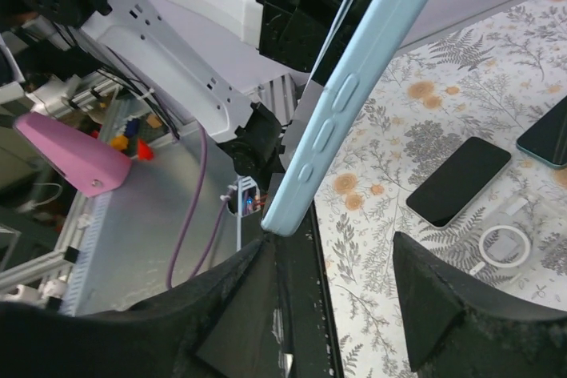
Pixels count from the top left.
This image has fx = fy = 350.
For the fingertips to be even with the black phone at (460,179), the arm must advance 23.6 cm.
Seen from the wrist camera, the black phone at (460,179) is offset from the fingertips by 17.0 cm to the right.
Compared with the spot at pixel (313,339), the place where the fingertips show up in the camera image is higher.
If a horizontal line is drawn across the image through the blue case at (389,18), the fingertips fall below it.
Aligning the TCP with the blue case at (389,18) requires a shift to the right.
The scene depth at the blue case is 8.3 cm.
